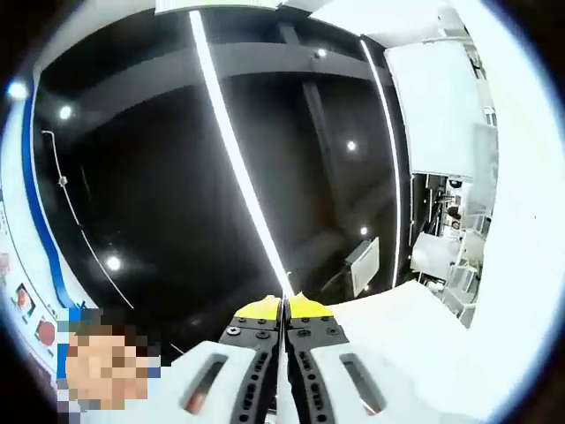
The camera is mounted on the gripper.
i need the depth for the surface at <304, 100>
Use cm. ~229.2 centimeters.
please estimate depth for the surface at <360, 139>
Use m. ~3.010 meters.
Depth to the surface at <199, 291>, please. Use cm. ~194.8 centimeters.
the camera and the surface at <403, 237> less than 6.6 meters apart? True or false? True.
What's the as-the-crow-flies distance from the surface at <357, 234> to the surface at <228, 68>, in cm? ~345.9 centimeters.
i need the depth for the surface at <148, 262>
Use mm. ~1595 millimeters.
